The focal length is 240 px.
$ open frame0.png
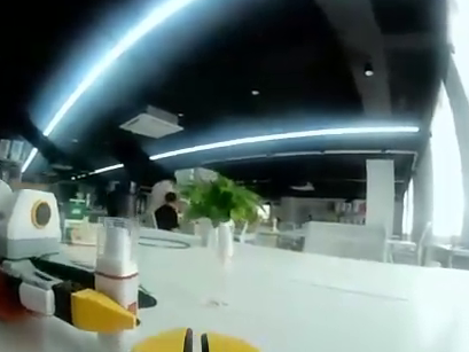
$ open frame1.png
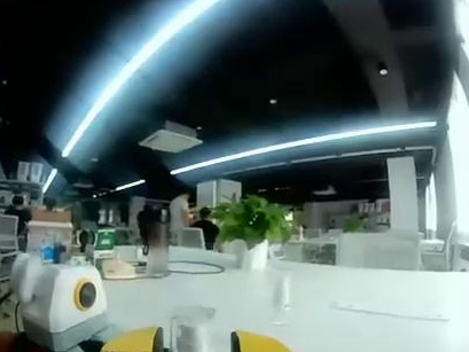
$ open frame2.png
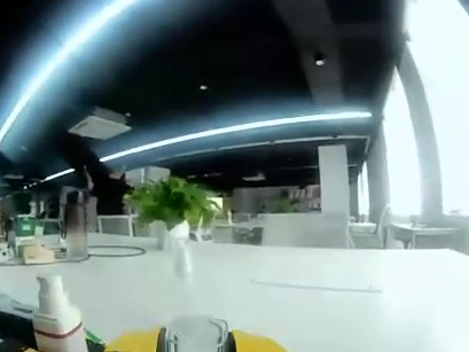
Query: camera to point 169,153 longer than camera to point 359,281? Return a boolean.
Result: True
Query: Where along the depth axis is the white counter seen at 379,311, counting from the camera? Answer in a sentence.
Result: The camera sees the white counter seen at 379,311 at a depth of 0.29 m.
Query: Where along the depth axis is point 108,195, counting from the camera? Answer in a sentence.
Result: Looking through the camera, point 108,195 is about 4.79 m away.
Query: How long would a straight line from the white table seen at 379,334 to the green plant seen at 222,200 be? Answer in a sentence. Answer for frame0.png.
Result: The estimated distance from the green plant seen at 222,200 to the white table seen at 379,334 is 0.80 m.
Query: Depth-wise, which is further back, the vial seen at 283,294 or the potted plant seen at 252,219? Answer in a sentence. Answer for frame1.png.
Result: Checking the vial seen at 283,294 against the potted plant seen at 252,219, the farther from the camera turns out to be the potted plant.
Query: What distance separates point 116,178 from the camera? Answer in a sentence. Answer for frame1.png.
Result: Measured from the camera, point 116,178 is 5.33 m away.
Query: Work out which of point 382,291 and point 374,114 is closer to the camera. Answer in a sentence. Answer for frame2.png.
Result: Between point 382,291 and point 374,114, the one that comes first in depth is point 382,291.
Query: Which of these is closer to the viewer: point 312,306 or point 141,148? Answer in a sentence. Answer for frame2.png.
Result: Point 312,306 and point 141,148 differ in depth, and the closer of them is point 312,306.
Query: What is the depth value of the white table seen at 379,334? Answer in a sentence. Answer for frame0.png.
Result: Measured from the camera, the white table seen at 379,334 is 0.22 m away.
